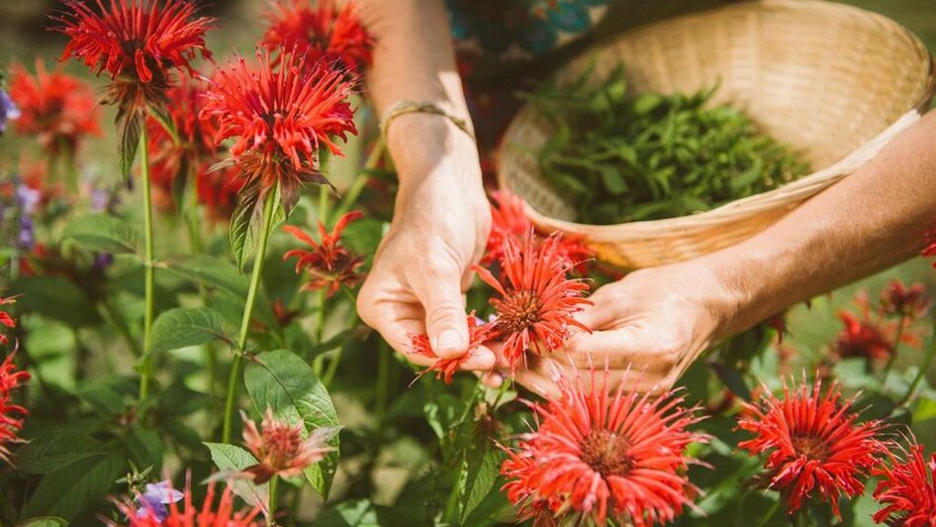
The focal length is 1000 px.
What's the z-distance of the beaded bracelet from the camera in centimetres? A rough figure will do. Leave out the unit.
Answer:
70
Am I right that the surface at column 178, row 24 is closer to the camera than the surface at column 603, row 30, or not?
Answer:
Yes
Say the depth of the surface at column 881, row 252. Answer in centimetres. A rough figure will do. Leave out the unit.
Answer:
66
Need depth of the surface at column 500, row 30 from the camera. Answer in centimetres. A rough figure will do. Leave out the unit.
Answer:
94
